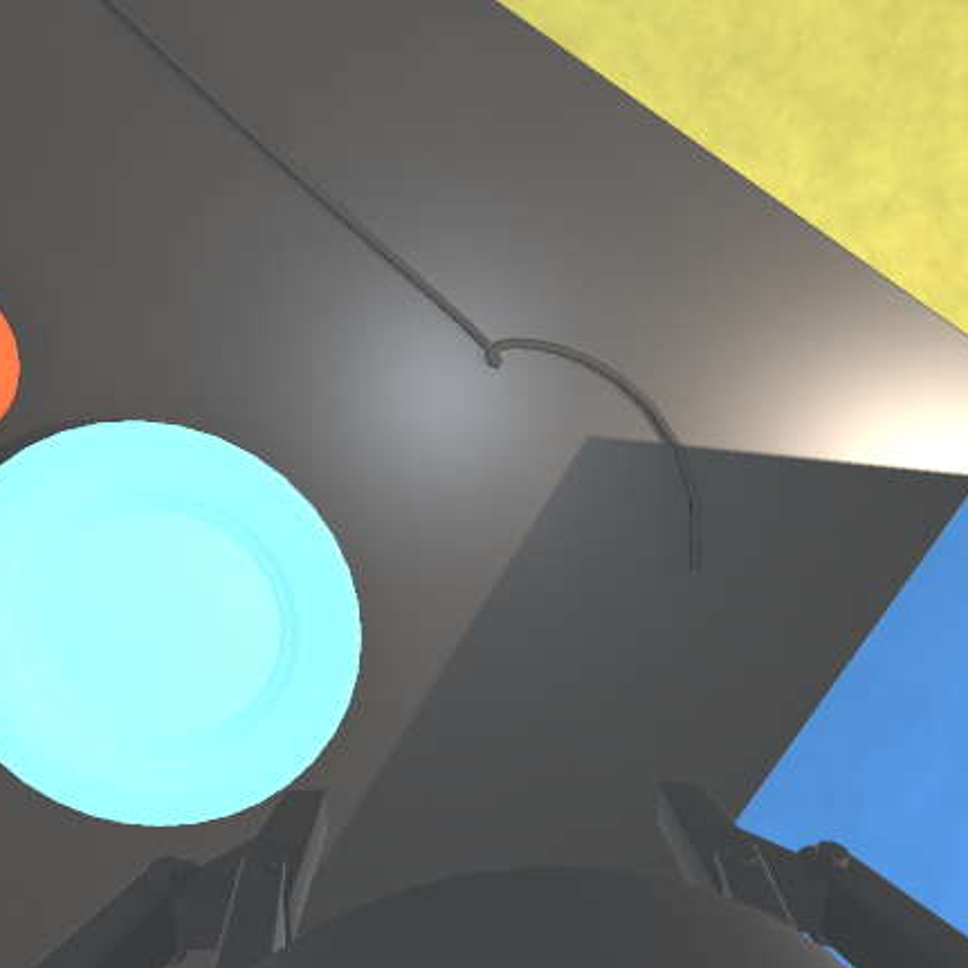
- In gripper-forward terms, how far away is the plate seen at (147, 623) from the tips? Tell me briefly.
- About 272mm.
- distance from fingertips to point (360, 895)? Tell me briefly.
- 375mm in a straight line.
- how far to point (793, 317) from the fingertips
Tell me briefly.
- 373mm.
